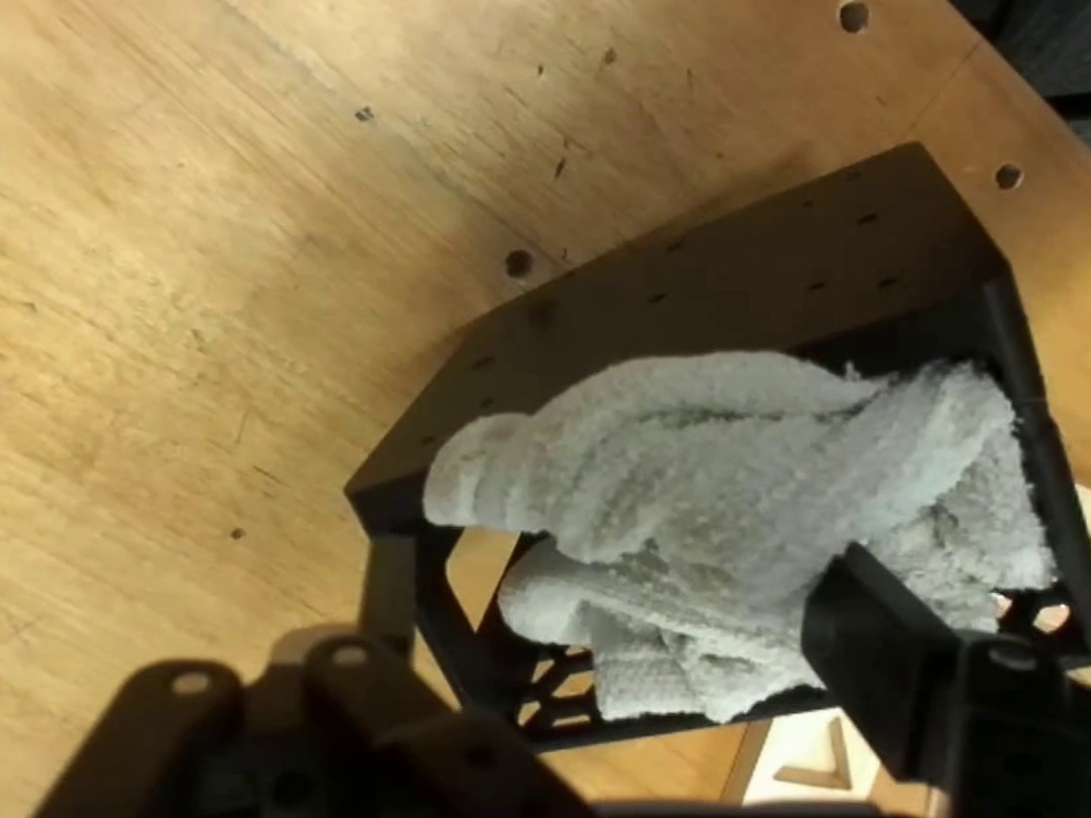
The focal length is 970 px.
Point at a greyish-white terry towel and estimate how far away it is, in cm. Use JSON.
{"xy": [705, 470], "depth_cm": 15.4}
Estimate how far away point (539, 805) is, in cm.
8.7
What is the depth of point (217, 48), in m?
0.294
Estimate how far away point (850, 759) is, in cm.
38.9
